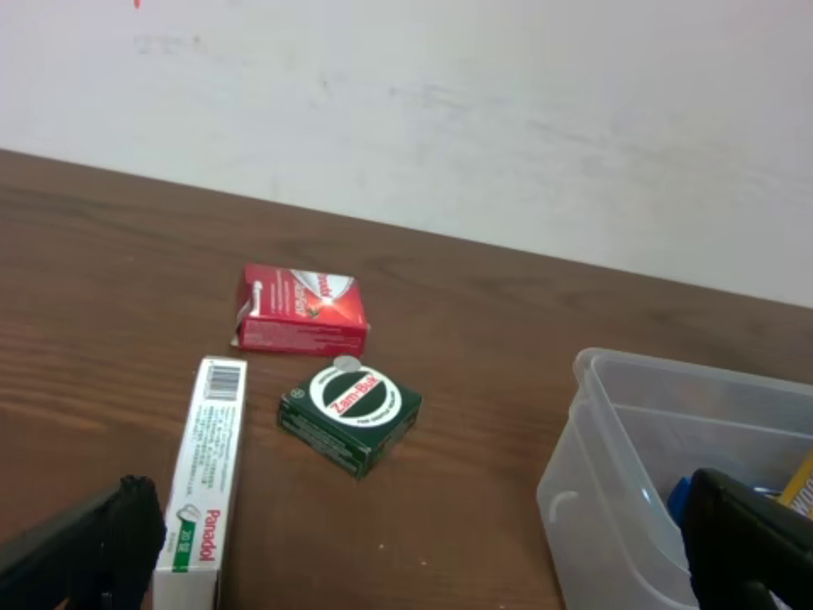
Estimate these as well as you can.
Question: With the camera turning leftward, would whatever is at the centre of the current view leave the shot later or earlier than the white Panadol box at <204, 482>?
Answer: earlier

Question: Suppose a fan blew on the white Panadol box at <204, 482> from the side that faces away from the centre of the picture. Which way would it get pushed, left or right?
Answer: right

